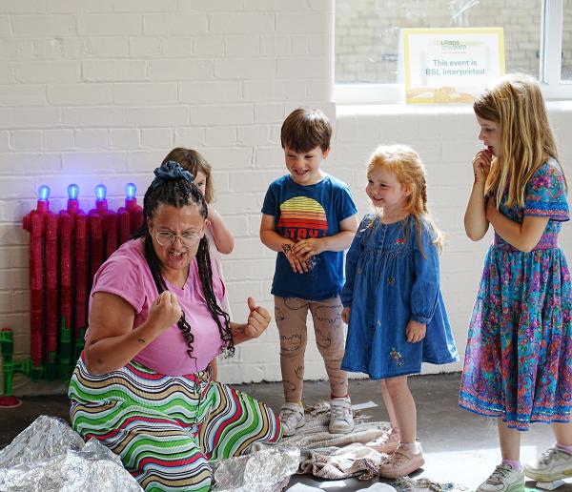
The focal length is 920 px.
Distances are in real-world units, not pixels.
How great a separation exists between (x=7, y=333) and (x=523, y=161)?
2.17 m

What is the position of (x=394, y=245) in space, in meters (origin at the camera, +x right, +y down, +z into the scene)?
(0.35, 0.00, 3.02)

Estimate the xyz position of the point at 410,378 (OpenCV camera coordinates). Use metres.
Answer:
(0.55, 0.58, 4.06)

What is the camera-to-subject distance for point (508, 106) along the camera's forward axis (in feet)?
9.10

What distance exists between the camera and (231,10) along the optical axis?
3734 mm

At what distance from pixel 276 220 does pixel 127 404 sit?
1001mm

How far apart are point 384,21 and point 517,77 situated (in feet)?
4.76

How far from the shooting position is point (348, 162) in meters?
3.91

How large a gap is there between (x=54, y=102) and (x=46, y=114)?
0.20ft

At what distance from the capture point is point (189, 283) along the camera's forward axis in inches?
115

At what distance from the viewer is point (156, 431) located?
2723mm

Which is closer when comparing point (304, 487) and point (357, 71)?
point (304, 487)

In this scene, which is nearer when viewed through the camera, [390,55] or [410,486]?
[410,486]

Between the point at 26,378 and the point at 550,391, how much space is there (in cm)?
217

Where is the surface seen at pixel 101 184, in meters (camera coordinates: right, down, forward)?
(-0.75, -0.25, 3.74)

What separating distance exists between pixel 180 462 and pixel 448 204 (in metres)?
1.86

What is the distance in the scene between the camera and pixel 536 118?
2.80 metres

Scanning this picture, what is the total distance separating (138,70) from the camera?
12.2ft

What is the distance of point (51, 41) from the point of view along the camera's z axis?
3.65 m

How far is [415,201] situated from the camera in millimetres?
3021

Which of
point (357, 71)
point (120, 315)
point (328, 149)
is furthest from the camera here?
point (357, 71)

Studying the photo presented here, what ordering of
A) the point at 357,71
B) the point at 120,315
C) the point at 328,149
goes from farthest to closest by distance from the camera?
the point at 357,71 > the point at 328,149 > the point at 120,315
